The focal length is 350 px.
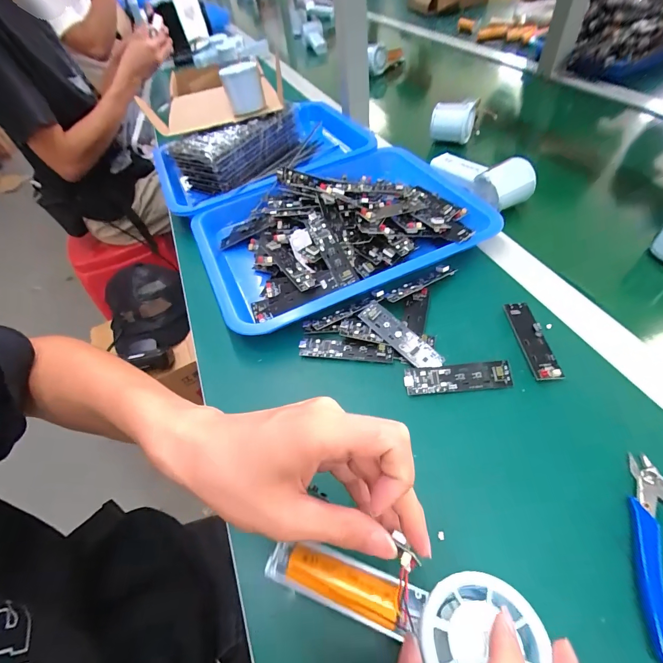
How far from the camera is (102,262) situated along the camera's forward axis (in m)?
1.05

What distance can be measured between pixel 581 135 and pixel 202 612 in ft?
3.93

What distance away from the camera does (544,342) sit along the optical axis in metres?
0.33

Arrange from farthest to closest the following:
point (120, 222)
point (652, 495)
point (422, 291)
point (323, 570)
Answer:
point (120, 222) > point (422, 291) > point (652, 495) > point (323, 570)

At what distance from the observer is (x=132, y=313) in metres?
0.66

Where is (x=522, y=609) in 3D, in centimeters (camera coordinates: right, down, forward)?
(9.3, 13.6, 17.3)

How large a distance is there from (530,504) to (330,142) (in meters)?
0.60

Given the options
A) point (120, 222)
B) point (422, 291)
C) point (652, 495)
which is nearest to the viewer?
point (652, 495)

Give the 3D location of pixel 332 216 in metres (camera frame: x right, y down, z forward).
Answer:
(0.001, -0.128, 0.396)

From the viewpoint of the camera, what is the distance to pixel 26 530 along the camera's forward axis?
0.904 feet

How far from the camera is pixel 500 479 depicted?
0.884 ft

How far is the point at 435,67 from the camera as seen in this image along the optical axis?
1.22 meters

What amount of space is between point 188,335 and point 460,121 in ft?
1.96

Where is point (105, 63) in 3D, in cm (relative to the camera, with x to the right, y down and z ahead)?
(-88.5, -104.9, 138.6)

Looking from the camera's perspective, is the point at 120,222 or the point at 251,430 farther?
the point at 120,222

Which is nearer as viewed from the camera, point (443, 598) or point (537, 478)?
point (443, 598)

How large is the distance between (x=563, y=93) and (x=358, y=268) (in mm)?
752

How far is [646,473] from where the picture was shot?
25.0 cm

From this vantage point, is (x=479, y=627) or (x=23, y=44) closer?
(x=479, y=627)

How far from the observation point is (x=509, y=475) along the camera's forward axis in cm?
27.0

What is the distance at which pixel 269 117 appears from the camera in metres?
0.56

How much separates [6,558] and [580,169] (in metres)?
1.33

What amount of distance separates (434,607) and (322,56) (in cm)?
141.7
